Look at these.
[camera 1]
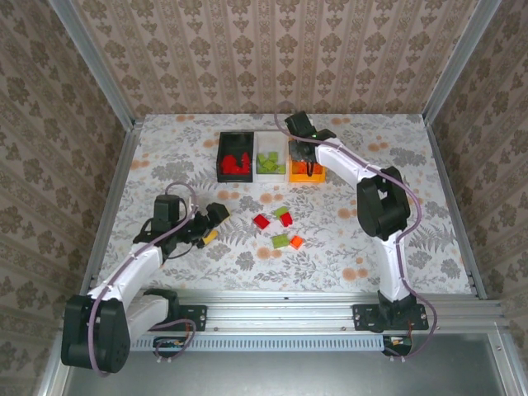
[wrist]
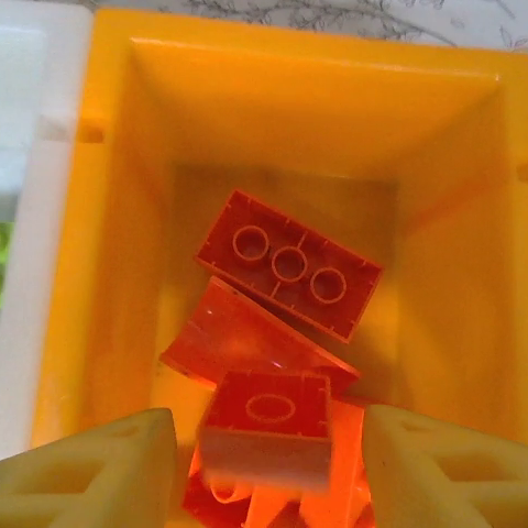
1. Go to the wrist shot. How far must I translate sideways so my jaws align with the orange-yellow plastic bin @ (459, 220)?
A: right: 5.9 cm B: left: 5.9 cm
A
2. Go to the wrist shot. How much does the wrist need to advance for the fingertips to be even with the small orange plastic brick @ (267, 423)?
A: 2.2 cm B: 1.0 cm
B
